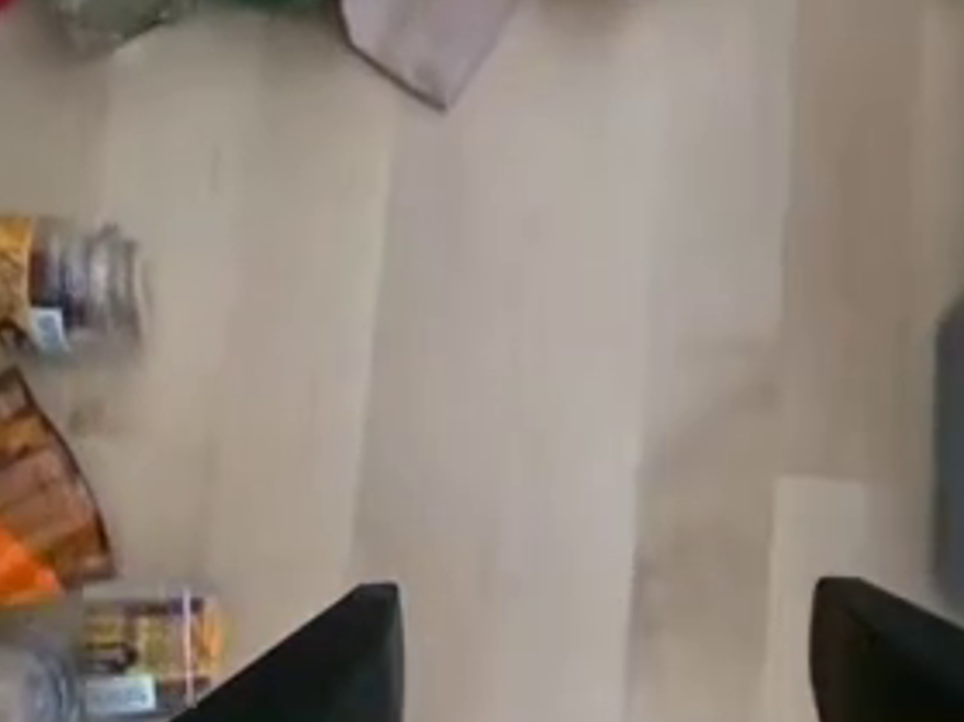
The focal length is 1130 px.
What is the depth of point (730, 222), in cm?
39.7
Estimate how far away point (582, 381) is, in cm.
38.3
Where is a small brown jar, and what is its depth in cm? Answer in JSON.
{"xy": [36, 274], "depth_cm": 32.6}
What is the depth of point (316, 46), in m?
0.386
